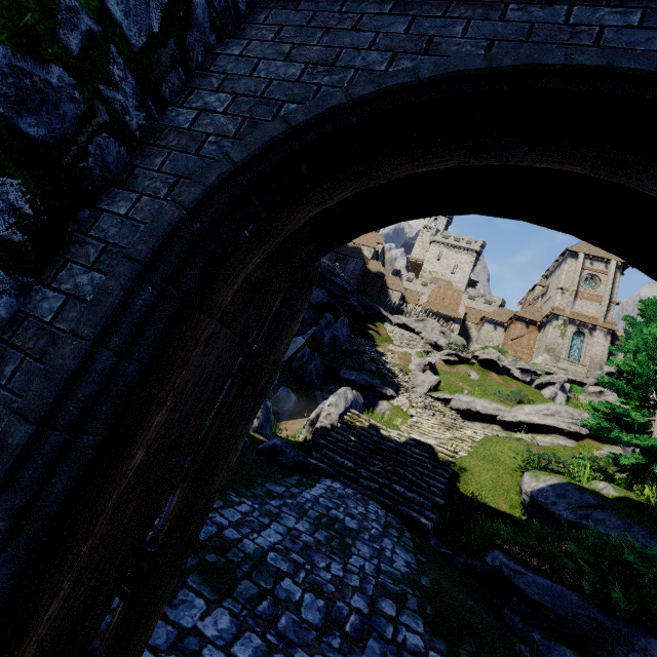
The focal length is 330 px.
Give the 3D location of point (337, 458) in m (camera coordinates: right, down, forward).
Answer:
(0.26, 3.83, 9.68)

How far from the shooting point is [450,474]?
1123cm

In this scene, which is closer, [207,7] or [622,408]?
[207,7]

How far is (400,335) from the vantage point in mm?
37625

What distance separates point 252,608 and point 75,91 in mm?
4405

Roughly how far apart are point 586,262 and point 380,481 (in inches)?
1758

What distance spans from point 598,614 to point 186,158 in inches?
304

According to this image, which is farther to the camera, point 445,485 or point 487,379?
point 487,379

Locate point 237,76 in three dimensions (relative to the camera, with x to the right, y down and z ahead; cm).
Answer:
(-63, -176, 229)

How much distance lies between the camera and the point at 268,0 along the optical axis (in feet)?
8.43

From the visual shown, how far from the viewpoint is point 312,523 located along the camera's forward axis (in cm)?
577

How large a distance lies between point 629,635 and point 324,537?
4373 millimetres

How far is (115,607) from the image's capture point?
257cm

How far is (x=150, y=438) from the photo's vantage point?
1.52m

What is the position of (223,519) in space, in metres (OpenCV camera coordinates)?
(-1.49, 2.71, 4.64)

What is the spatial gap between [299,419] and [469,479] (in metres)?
9.13

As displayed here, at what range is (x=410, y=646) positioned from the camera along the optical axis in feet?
12.2

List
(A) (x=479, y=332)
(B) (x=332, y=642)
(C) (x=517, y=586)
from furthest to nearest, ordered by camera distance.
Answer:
(A) (x=479, y=332), (C) (x=517, y=586), (B) (x=332, y=642)

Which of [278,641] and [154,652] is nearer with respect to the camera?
[154,652]

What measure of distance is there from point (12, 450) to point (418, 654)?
454 centimetres

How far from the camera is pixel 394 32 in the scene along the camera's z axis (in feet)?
7.15

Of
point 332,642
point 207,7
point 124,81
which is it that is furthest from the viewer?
point 332,642

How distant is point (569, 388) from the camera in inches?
1180
